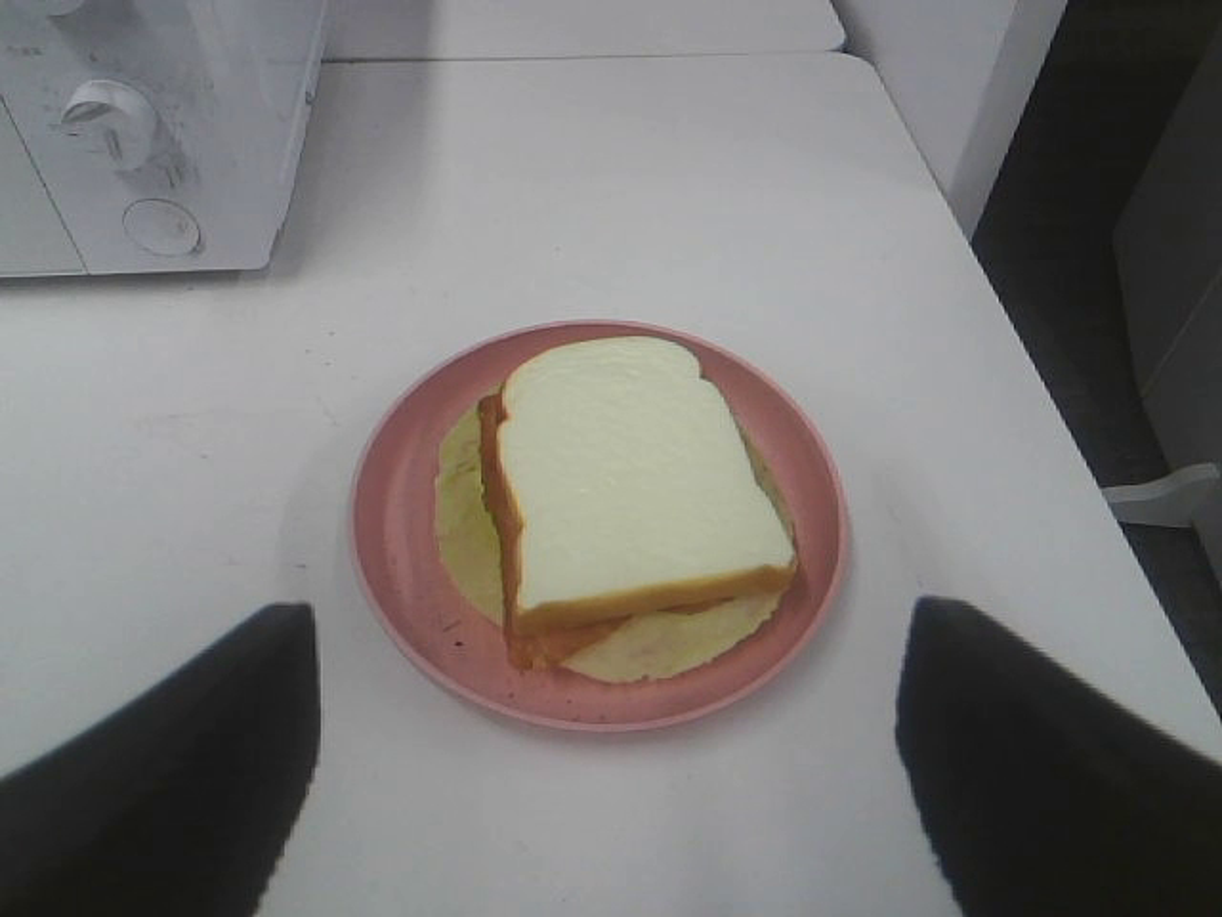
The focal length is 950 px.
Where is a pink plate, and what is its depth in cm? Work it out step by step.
Position in the image: (392, 554)
Edges: (354, 527), (848, 527)
Size in pixels = 848 − 354 = 494 px
True size ≈ 20.4 cm
Depth = focal length × true size ÷ size in pixels = 950 × 20.4 ÷ 494 = 39.2 cm
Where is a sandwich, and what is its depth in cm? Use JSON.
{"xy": [631, 488], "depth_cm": 37.4}
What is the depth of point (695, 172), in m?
0.60
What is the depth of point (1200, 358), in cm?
131.3
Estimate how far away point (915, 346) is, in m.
0.50
